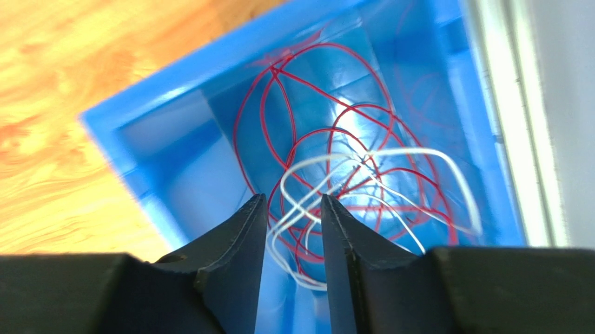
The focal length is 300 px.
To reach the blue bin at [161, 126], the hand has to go left.
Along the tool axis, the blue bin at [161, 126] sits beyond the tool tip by 1.2 in.
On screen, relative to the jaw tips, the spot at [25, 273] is lower.
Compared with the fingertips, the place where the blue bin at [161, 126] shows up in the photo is higher.
